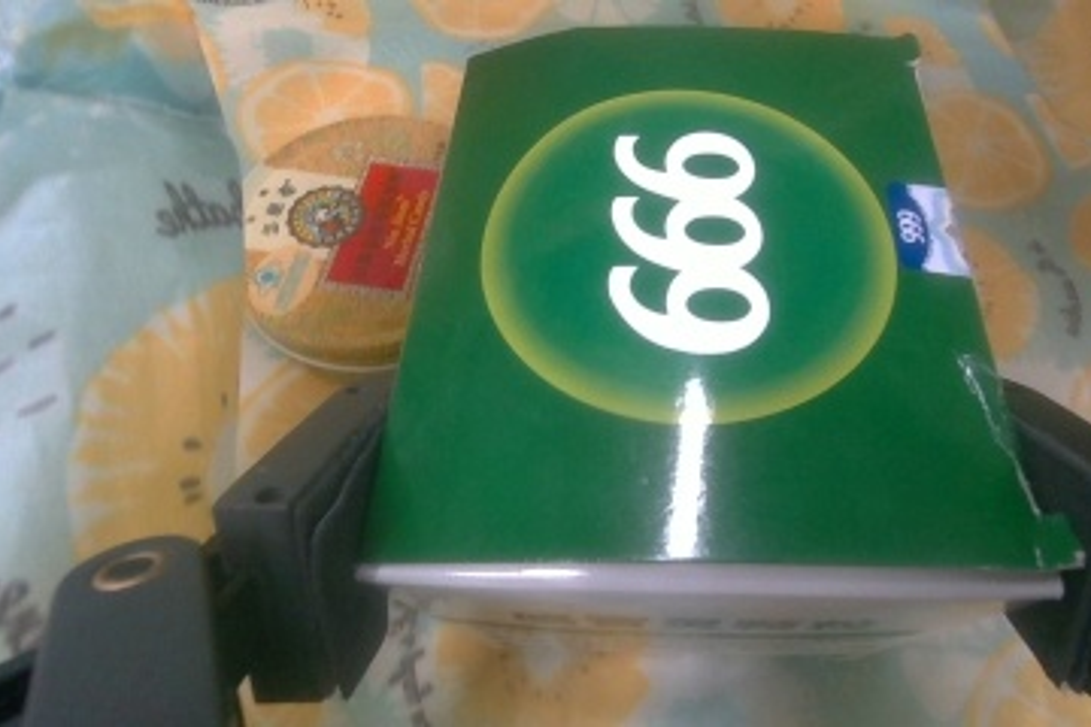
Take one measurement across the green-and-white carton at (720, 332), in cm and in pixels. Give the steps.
Physical size ≈ 6.5 cm
Endpoints: (415, 312), (987, 351)
Size in pixels = √((987 − 415)² + (351 − 312)²) = 573 px
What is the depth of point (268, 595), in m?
0.063
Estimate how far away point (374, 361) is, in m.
0.146
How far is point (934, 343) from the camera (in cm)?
7.2
